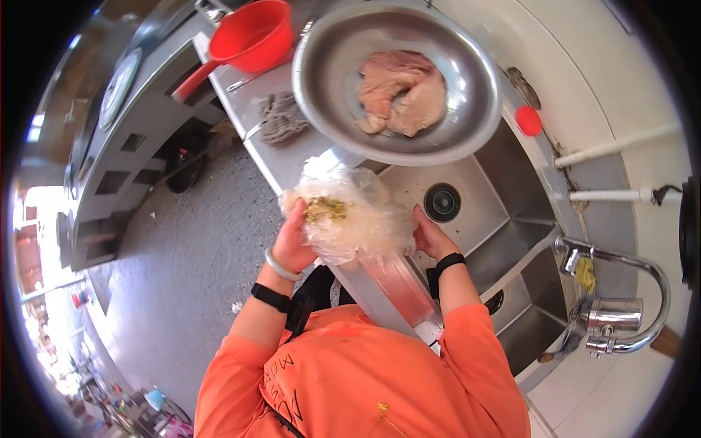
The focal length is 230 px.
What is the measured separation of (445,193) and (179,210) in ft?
5.354

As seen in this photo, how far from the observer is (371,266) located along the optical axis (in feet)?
1.334

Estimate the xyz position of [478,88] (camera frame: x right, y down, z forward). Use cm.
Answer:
(21.6, -25.6, 29.4)

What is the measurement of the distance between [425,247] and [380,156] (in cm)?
27.3

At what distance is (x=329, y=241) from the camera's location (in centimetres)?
32.2

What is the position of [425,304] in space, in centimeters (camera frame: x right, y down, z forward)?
(13.5, 14.1, 41.1)

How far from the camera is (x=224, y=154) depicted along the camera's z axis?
1067 mm

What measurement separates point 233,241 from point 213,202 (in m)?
0.283

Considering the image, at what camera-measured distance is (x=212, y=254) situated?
121.6 cm

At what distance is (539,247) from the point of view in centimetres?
39.1

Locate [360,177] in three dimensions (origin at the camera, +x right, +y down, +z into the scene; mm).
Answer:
(7, -93, 374)

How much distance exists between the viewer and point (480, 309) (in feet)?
1.004

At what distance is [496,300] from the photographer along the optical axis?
0.626 metres

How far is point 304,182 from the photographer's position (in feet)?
1.066

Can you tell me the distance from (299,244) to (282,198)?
7.6cm

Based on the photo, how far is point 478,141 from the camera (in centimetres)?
28.2
